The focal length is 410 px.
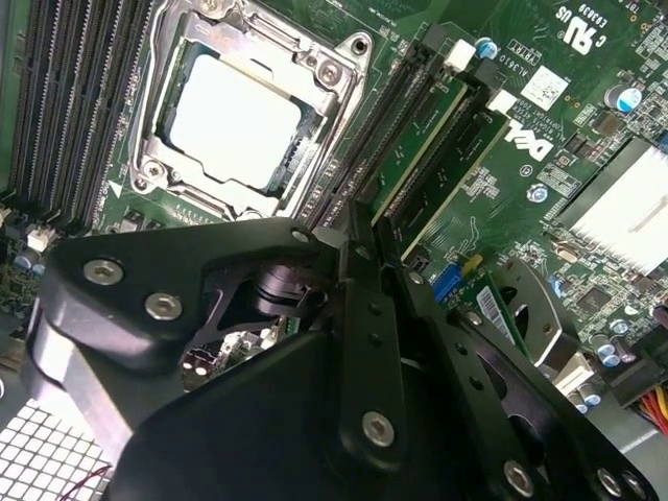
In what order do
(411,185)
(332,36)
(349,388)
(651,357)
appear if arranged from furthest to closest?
1. (651,357)
2. (411,185)
3. (332,36)
4. (349,388)

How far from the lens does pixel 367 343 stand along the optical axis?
0.081 meters

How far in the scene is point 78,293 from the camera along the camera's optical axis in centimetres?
6.5

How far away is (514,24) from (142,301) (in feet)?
0.484

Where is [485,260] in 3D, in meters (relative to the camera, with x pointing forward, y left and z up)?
(0.184, -0.068, -0.005)

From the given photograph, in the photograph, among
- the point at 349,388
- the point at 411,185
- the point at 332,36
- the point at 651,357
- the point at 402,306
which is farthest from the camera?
the point at 651,357

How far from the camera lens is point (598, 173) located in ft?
0.543

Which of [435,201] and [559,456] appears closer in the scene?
[559,456]

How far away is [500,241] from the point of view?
184 millimetres

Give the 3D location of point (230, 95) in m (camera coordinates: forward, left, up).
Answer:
(0.153, 0.038, 0.057)

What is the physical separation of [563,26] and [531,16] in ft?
0.038

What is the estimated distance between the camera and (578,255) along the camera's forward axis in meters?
0.185

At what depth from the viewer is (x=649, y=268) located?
17.4cm

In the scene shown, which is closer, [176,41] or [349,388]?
[349,388]

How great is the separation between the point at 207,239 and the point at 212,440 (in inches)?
1.86

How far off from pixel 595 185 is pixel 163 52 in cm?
17.4

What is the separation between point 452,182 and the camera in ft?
0.470

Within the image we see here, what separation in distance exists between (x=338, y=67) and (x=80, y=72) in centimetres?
10.0

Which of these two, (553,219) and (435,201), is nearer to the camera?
(435,201)

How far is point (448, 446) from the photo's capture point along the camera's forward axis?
0.073 m

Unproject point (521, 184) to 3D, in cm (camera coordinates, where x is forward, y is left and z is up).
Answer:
(17.0, -7.8, 2.7)

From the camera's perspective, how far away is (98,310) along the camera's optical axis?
2.55 inches

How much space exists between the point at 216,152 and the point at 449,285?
0.378 feet
